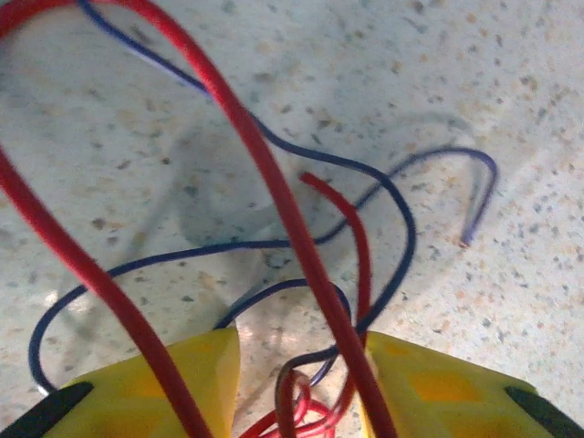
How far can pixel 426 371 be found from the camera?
2.77 inches

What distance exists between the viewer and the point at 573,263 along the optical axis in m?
0.123

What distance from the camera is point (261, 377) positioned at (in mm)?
100

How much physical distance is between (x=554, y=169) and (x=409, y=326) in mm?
64

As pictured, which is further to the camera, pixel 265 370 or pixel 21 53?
pixel 265 370

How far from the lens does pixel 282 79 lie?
74 millimetres

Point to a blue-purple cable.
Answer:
(402, 210)

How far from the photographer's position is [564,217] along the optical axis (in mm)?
113

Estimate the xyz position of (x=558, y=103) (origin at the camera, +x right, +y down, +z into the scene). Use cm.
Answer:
(7.3, -3.2, 9.7)

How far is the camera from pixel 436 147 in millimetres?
90

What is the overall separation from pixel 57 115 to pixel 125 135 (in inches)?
0.46

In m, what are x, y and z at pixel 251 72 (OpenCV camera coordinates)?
(-0.008, -0.029, 0.071)

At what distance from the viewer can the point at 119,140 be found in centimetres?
6.9

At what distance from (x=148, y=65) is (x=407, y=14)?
0.055m

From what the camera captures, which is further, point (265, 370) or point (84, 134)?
point (265, 370)

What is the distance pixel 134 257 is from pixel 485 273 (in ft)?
0.336

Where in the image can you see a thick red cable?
(274, 182)

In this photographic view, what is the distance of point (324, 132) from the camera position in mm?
80
